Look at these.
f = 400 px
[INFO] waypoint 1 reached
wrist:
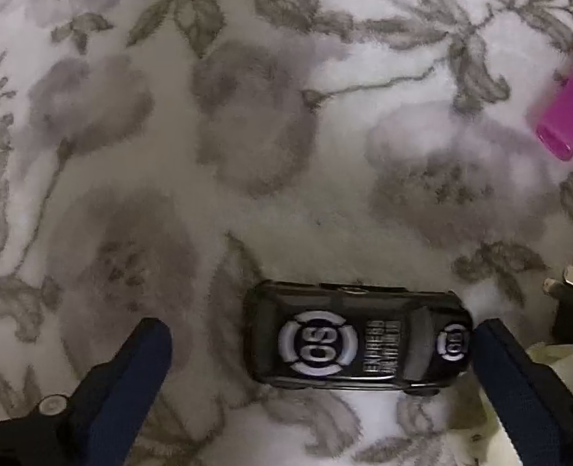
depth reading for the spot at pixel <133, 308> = 13 cm
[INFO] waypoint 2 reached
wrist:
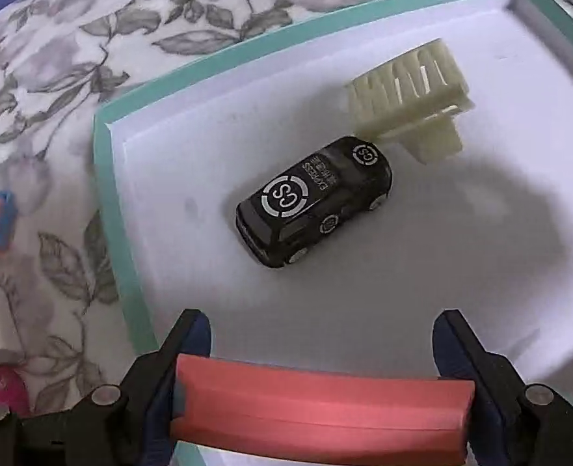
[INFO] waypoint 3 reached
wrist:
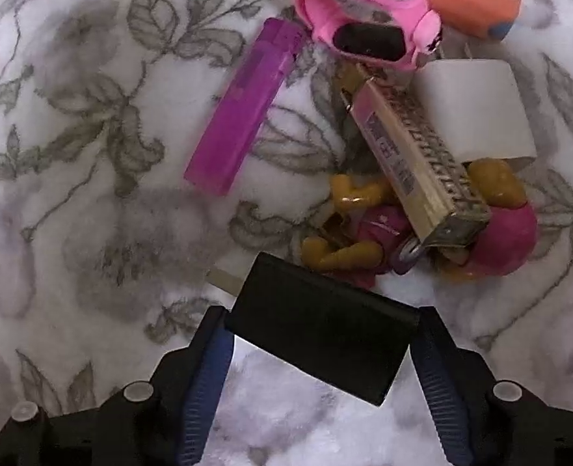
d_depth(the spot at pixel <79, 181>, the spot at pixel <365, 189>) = 4 cm
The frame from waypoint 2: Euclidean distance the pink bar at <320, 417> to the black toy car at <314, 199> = 10 cm
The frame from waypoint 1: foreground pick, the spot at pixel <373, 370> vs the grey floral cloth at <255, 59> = The spot at pixel <373, 370>
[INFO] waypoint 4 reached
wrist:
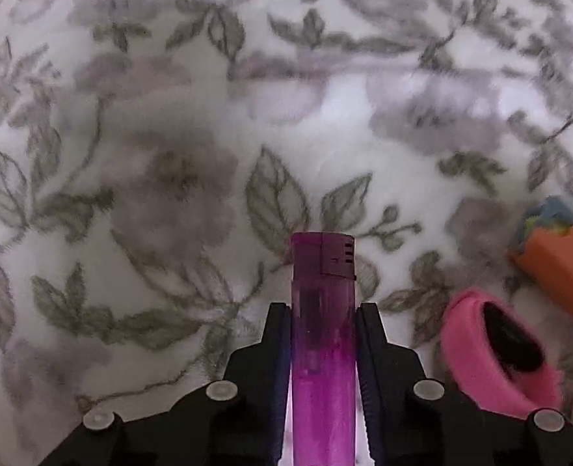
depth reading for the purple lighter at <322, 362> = 11 cm
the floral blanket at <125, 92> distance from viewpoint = 18 cm
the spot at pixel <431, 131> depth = 18 cm
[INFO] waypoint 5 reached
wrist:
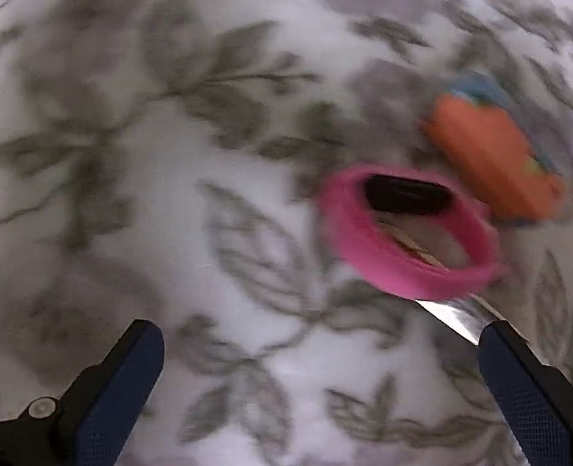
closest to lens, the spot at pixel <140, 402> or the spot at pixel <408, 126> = The spot at pixel <140, 402>
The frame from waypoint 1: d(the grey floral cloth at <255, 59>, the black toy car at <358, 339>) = 11 cm
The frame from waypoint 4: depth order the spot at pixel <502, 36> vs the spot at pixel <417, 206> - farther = The spot at pixel <502, 36>
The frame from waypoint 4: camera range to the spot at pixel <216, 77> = 19 cm
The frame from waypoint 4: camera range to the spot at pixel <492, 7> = 21 cm
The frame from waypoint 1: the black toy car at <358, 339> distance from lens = 10 cm
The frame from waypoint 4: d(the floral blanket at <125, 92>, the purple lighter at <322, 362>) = 16 cm
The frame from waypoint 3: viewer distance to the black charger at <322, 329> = 11 cm
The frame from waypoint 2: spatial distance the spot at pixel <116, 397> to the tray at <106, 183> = 13 cm
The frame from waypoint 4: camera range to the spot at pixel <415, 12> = 21 cm
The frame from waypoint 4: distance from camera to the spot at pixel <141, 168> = 17 cm
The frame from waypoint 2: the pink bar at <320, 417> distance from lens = 7 cm
